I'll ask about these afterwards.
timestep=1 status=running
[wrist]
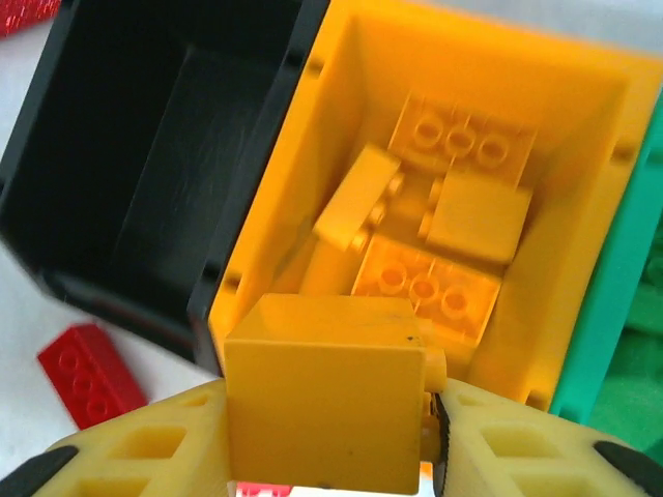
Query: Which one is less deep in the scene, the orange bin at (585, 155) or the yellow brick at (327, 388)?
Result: yellow brick
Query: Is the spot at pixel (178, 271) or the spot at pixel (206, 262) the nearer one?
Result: spot at pixel (206, 262)
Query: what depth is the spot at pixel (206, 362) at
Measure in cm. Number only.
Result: 19.1
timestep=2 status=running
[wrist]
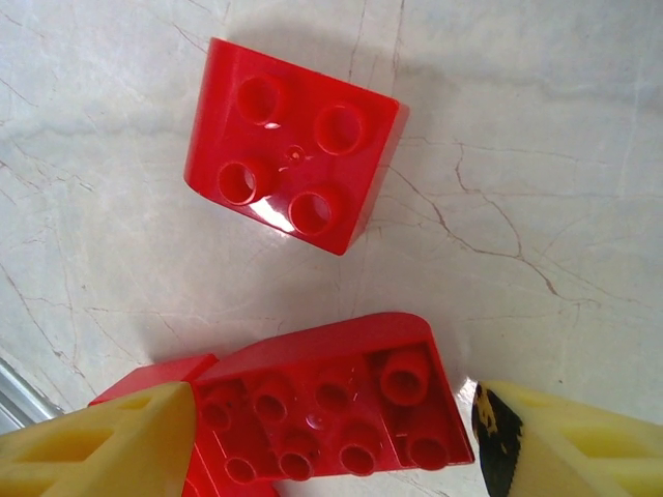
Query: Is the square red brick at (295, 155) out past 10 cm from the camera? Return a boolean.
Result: false
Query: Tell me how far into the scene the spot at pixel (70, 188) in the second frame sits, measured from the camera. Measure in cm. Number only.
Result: 12.2
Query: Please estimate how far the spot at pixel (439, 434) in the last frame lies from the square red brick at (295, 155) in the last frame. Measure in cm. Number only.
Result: 6.7
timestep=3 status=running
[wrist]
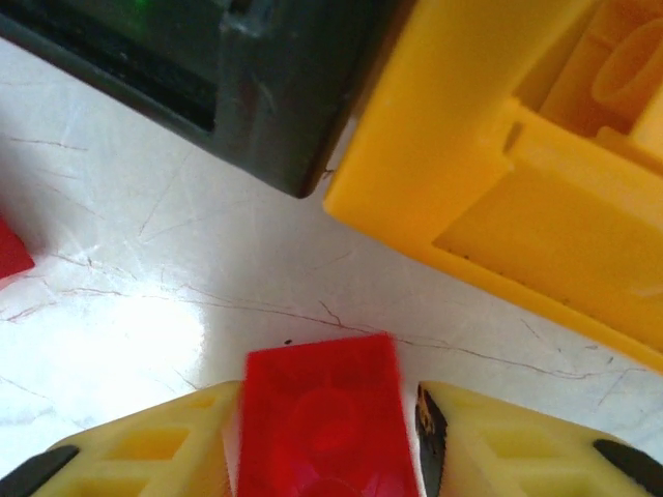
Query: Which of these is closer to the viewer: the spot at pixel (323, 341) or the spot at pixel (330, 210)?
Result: spot at pixel (330, 210)
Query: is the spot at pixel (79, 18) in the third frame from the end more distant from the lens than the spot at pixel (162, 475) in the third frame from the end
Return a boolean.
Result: true
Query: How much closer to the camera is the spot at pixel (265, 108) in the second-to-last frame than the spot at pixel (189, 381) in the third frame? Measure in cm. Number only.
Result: 2.4
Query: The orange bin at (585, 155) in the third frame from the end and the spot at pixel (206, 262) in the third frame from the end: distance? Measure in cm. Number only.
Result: 14.9
